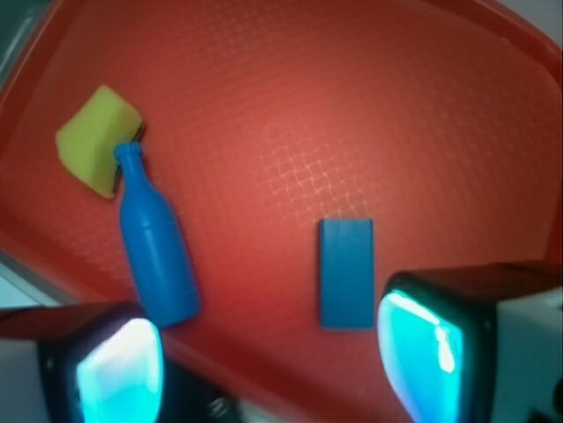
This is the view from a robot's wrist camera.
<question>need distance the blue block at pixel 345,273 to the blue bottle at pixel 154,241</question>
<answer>11.1 cm.</answer>
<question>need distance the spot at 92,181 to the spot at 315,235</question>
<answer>14.3 cm.</answer>
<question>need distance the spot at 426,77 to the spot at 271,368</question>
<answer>21.7 cm.</answer>
